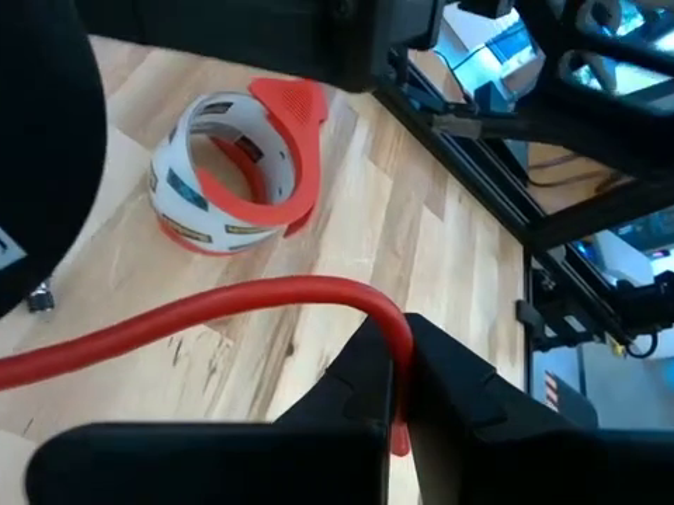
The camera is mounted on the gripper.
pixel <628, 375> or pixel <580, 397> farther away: pixel <628, 375>
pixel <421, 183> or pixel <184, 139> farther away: pixel <421, 183>
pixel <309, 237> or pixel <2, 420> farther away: pixel <309, 237>
